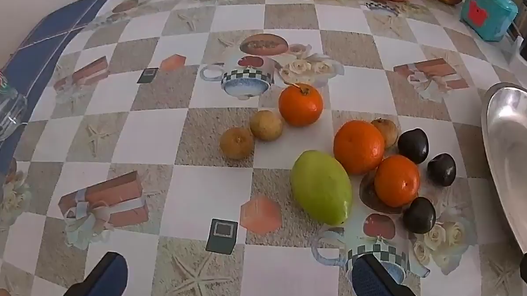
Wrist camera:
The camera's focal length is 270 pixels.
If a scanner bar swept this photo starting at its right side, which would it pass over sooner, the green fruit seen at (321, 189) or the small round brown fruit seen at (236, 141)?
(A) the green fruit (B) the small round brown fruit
A
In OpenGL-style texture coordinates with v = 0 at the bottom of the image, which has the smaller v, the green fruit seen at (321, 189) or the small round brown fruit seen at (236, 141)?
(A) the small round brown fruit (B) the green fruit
B
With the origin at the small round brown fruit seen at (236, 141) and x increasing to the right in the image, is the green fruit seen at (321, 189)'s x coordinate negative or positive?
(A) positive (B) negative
A
